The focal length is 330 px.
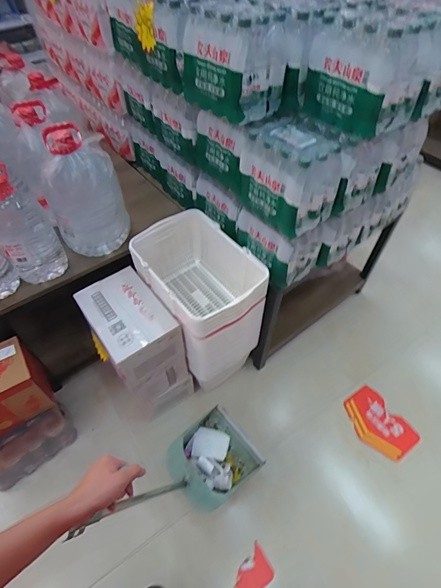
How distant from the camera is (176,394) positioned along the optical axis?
129.3cm

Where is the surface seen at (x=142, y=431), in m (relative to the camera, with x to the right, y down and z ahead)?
(-0.317, 0.561, 1.360)

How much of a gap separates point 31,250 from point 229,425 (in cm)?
88.5

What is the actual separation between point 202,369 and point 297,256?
538 millimetres

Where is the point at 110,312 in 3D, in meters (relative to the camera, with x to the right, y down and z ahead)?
(-0.354, 0.059, 1.073)

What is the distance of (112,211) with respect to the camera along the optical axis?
1.091 metres

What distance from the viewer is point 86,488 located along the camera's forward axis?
460mm

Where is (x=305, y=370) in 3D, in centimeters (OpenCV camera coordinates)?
(36.6, 33.2, 144.3)

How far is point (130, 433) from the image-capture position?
1357 millimetres

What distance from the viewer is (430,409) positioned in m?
1.431

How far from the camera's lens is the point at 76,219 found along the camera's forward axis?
3.521 feet

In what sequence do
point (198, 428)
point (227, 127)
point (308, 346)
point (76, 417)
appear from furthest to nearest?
point (308, 346)
point (76, 417)
point (198, 428)
point (227, 127)

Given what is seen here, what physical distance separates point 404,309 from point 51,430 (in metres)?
1.666

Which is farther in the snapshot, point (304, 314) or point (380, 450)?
point (304, 314)

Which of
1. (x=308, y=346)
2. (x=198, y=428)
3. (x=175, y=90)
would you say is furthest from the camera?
(x=308, y=346)

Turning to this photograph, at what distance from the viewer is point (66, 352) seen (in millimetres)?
1336

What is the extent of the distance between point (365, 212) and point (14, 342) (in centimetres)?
120.9

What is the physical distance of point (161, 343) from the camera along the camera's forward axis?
103.7 centimetres

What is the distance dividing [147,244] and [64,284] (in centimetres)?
31.0

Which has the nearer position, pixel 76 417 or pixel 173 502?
pixel 173 502

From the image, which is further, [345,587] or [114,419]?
[114,419]

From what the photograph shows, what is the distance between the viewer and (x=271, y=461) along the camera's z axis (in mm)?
1272

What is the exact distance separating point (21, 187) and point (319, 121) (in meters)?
0.991
